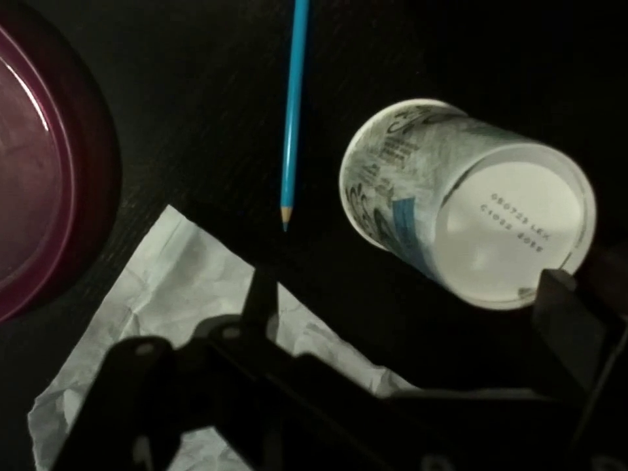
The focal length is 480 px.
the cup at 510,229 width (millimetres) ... 60
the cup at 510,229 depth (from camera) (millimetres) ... 167
